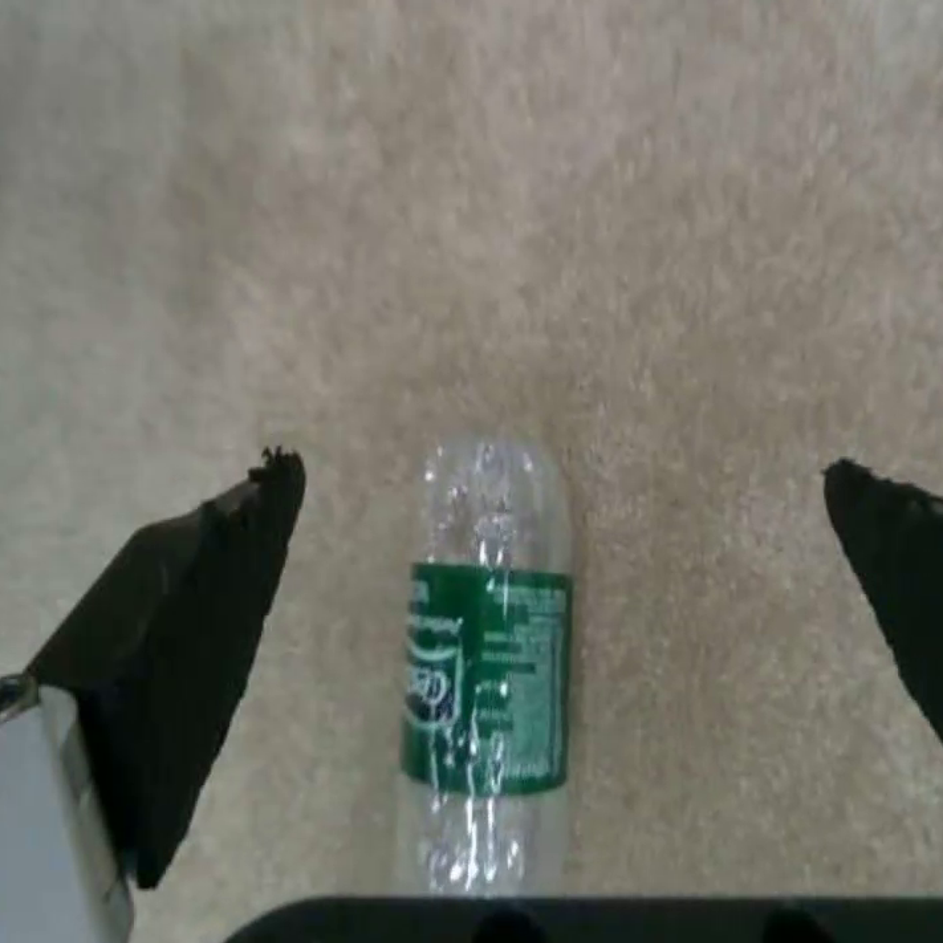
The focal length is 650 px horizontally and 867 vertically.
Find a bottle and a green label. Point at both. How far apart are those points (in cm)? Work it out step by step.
Bottle: at (483, 807), depth ≈ 20.1 cm
Green label: at (487, 641), depth ≈ 20.2 cm
Gap across the image ≈ 3.9 cm
Depth gap = 20.2 − 20.1 = 0.1 cm
Total distance = √(gap across the image² + depth gap²) = √(3.9² + 0.1²) = 3.9 cm
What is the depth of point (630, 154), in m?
0.290
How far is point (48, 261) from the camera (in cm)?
32.6
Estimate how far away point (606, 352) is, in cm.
27.6
